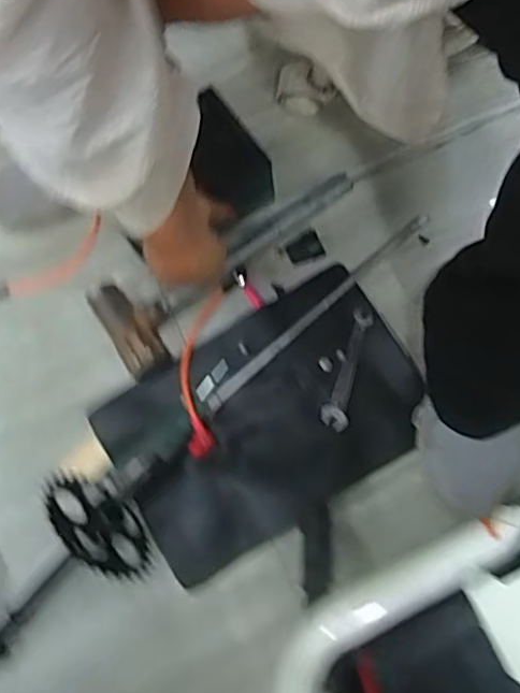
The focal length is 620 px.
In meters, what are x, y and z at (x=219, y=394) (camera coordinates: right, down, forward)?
(-0.037, 0.045, 0.616)

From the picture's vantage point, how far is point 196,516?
60.0cm

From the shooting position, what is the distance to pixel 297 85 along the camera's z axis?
2.074 ft

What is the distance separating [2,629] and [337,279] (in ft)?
1.45

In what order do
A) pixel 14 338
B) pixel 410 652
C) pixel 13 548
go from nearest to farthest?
pixel 410 652
pixel 13 548
pixel 14 338

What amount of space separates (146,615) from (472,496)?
1.044ft

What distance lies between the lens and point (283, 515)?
23.36 inches

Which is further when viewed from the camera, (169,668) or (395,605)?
(169,668)

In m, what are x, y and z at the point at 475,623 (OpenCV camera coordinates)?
(0.113, 0.144, 0.334)

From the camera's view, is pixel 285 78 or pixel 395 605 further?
pixel 285 78

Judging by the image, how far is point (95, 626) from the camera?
23.99 inches

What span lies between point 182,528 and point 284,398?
5.91 inches

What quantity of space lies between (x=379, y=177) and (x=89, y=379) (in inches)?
14.40

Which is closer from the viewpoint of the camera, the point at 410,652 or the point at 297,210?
the point at 410,652

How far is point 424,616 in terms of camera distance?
0.35 meters

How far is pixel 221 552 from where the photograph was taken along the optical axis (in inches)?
23.31

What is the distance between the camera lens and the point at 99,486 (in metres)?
0.61

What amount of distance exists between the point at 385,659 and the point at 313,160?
1.582ft

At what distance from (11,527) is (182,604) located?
169mm

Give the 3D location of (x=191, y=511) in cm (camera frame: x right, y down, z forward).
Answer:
(-6.1, 15.1, 60.1)

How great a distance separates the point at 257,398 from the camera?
2.019 ft

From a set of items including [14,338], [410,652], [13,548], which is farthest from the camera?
[14,338]

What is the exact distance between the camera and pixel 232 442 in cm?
61.1
